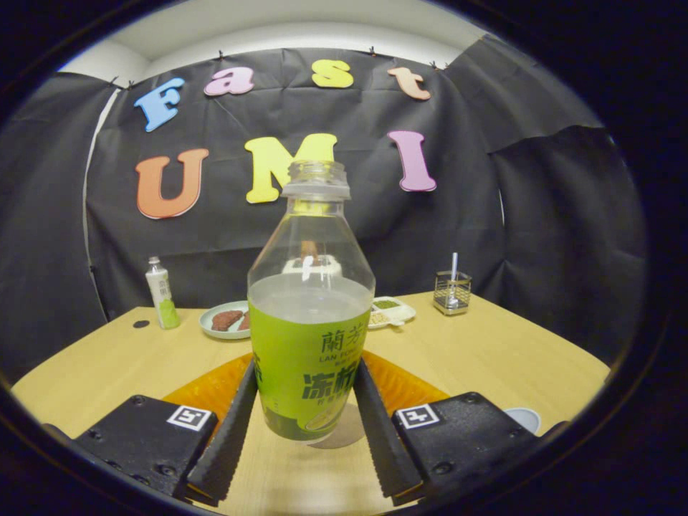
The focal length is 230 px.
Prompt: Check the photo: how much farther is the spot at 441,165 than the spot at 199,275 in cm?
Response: 16.8 cm.

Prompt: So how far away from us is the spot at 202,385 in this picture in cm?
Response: 8.1 cm.

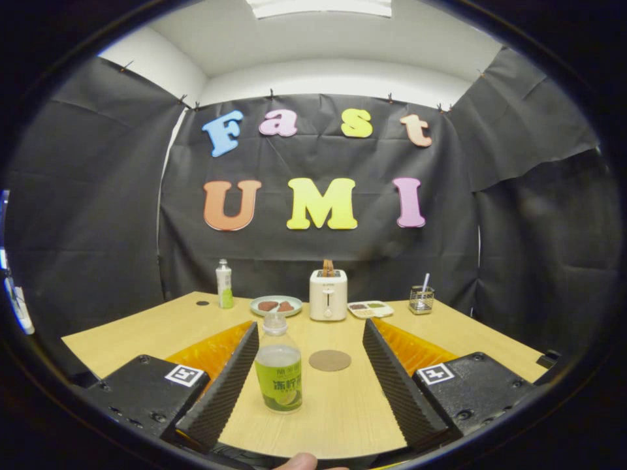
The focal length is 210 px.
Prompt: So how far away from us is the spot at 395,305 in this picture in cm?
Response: 78.1 cm.

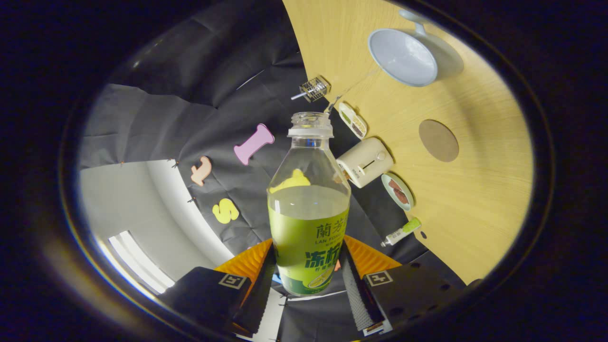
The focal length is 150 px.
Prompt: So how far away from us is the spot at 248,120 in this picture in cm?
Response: 88.8 cm.

